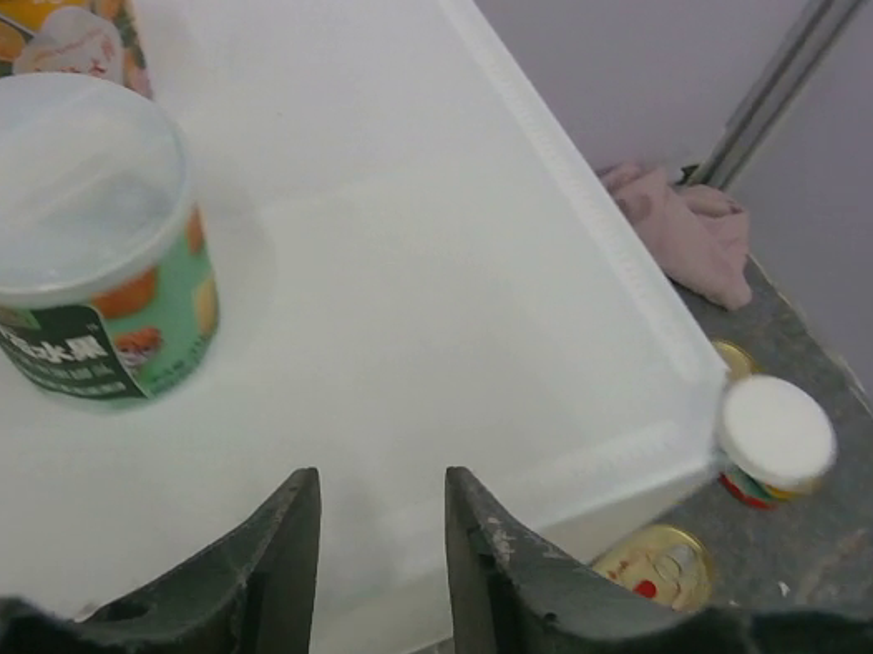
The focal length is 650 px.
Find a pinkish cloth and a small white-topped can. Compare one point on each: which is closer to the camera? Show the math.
Pinkish cloth: pixel (691, 228), depth ≈ 63.1 cm
Small white-topped can: pixel (775, 432), depth ≈ 20.3 cm
Depths: 20.3 < 63.1
Closer to the camera: small white-topped can
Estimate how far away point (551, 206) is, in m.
0.25
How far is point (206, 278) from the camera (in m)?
0.17
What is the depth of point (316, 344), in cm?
21.5
